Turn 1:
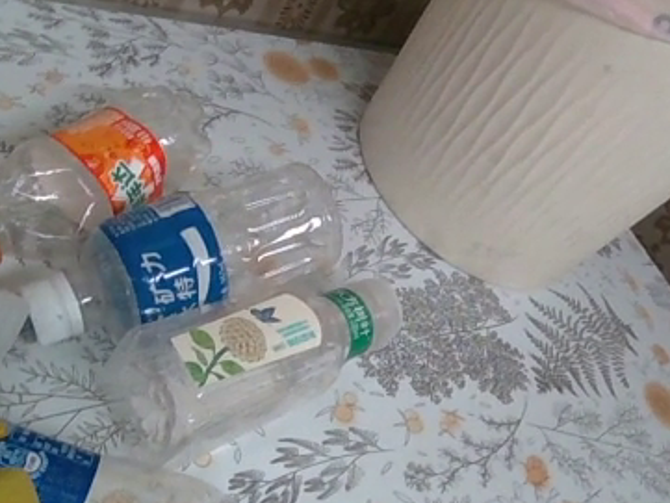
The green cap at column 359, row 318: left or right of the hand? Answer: left
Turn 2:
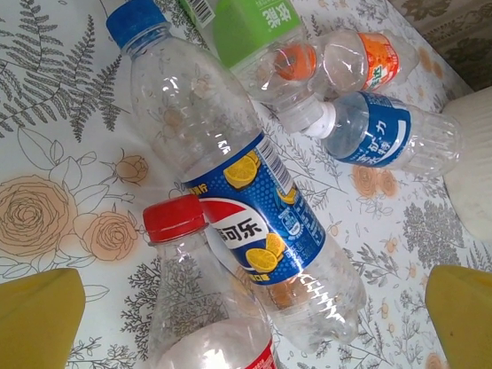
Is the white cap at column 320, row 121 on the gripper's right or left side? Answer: right
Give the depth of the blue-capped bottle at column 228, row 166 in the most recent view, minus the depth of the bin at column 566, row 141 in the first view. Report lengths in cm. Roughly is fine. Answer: -27
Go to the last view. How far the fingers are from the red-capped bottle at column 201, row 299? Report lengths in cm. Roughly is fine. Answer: 8
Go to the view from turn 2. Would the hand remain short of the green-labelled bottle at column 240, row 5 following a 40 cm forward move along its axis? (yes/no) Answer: No.
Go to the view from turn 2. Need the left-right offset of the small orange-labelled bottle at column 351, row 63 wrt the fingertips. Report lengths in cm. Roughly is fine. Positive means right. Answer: 9
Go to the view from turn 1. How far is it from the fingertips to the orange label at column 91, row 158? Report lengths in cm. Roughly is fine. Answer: 31
